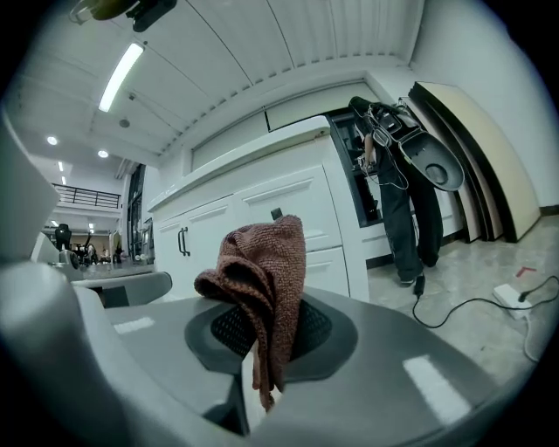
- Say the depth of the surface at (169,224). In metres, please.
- Estimated at 0.548 metres.
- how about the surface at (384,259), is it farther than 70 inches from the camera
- No
